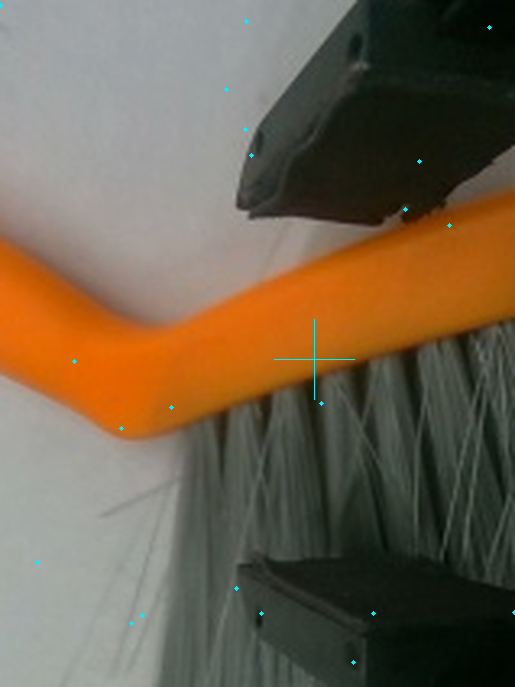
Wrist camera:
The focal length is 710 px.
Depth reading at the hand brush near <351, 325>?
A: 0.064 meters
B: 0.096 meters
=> B
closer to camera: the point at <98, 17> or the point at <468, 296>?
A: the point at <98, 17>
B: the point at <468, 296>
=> B
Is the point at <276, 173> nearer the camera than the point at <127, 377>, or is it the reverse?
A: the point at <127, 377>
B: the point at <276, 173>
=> B
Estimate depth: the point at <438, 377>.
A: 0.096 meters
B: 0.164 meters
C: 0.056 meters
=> A
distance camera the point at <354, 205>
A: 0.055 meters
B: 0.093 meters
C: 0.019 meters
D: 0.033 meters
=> B
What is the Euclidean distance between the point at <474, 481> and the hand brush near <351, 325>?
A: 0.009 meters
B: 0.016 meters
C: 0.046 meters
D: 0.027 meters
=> D
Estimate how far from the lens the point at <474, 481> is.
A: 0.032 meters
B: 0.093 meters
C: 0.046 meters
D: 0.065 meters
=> B
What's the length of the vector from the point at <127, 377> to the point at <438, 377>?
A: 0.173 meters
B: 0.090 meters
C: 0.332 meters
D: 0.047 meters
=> D
